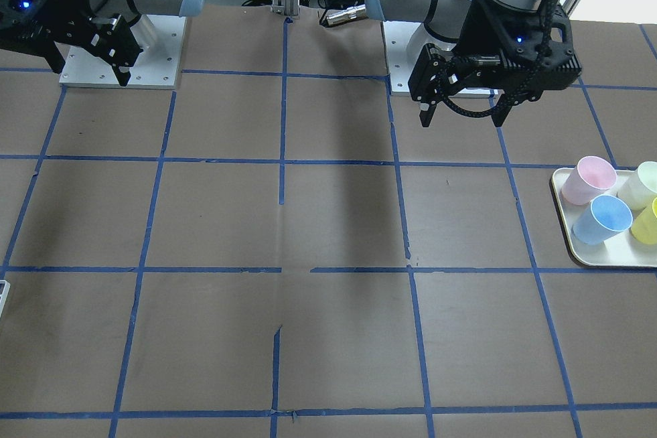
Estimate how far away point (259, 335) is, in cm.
79.3
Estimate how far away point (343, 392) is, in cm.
75.4
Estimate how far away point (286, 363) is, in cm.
77.1
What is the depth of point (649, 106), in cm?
109.4
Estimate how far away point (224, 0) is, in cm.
223.3
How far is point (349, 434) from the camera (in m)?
0.72
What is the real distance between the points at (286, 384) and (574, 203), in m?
0.66
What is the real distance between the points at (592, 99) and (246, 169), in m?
0.83
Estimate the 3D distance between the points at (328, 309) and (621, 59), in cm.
98.0
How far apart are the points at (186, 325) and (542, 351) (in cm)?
61.1
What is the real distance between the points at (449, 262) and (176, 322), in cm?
50.5
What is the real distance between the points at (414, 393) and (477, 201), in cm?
39.9
